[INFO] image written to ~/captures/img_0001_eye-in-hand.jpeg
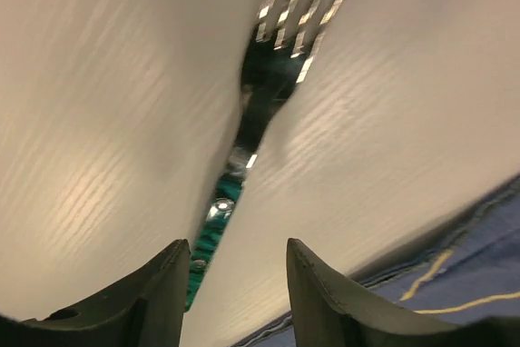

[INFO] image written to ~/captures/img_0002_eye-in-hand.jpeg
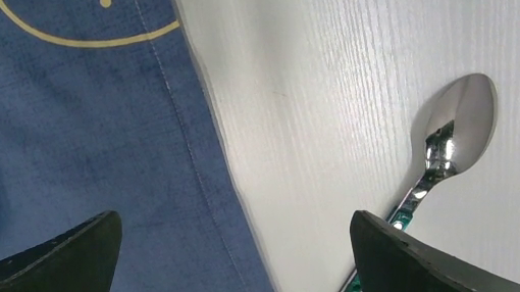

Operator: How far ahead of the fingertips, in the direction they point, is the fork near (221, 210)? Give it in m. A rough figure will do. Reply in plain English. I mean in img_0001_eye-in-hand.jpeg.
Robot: 0.02 m.
